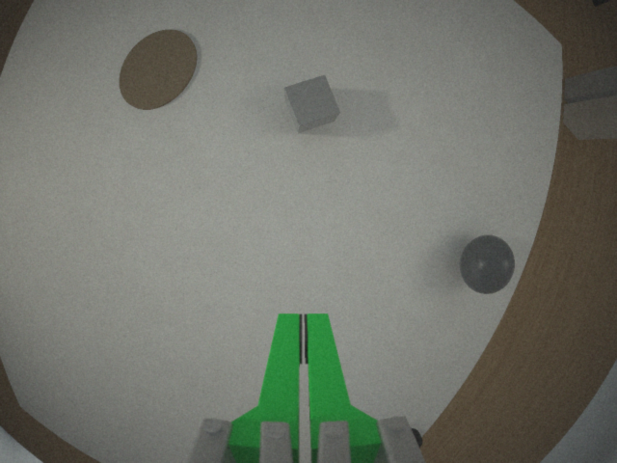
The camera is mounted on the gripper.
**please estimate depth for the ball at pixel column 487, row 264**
22.9 cm

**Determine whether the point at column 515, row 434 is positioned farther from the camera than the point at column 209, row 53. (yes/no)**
yes

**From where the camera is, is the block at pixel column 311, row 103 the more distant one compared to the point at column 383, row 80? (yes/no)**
no

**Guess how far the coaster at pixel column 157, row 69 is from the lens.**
22.3 cm

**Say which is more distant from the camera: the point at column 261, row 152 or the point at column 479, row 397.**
the point at column 479, row 397

